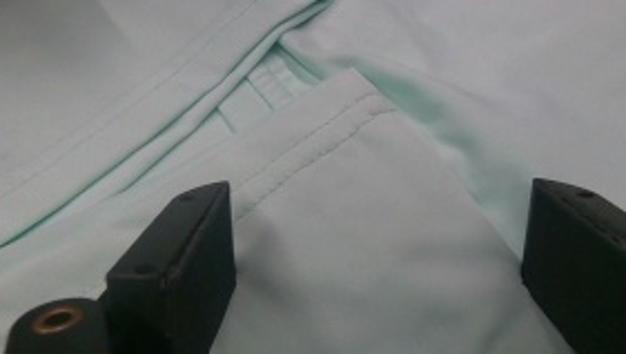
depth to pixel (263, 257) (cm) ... 9.3
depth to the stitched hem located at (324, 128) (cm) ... 10.5
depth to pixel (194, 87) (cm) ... 12.1
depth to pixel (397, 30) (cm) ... 14.2
